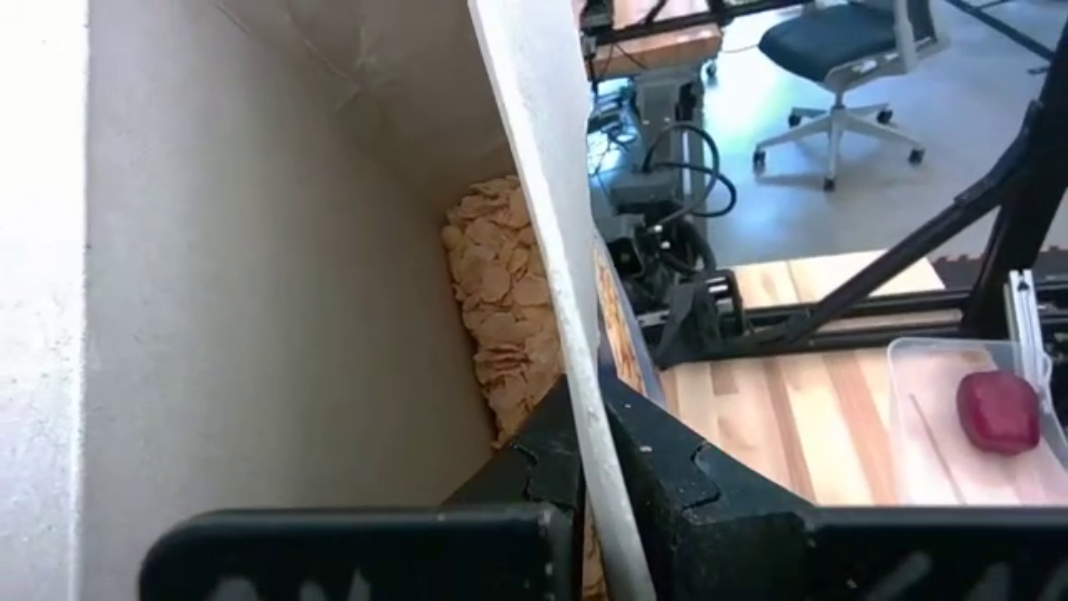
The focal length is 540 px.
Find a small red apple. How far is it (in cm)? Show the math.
Pixel: (995, 393)
Edges: (997, 371), (997, 453)
Apparent size = 453 - 371 = 82 px
Actual size ~ 8.2 cm
Distance from the camera = focal length * actual size / apparent size = 540 * 8.2 / 82 = 54.0 cm
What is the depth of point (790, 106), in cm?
286.9
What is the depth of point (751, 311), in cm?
75.6
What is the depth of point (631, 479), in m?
0.075
